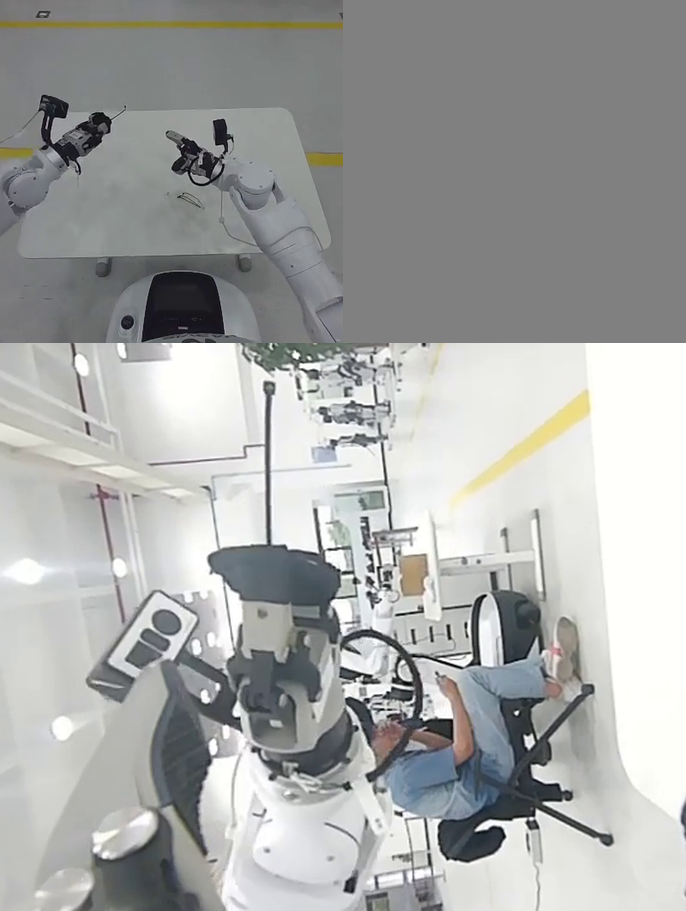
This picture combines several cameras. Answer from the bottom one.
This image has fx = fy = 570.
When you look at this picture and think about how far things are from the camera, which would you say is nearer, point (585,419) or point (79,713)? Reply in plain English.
Measured from the camera, the closer of point (585,419) and point (79,713) is point (585,419).
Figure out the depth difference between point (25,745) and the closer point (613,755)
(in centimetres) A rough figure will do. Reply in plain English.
Measured from the camera, point (25,745) sits behind point (613,755) by 352 centimeters.
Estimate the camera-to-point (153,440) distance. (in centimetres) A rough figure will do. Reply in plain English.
The depth of point (153,440) is 723 centimeters.
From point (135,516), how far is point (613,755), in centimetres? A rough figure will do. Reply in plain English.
The estimated distance from point (613,755) to point (135,516) is 660 centimeters.
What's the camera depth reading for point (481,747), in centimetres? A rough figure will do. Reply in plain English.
Point (481,747) lies at roughly 243 centimeters from the camera.
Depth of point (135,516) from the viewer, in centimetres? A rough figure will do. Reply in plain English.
Point (135,516) has a depth from the camera of 744 centimeters.
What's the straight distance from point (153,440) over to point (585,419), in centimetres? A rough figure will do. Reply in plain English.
The 3D distance between point (153,440) and point (585,419) comes to 619 centimeters.
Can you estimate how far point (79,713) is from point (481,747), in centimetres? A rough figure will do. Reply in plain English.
Taking depth into account, point (481,747) and point (79,713) are 506 centimeters apart.
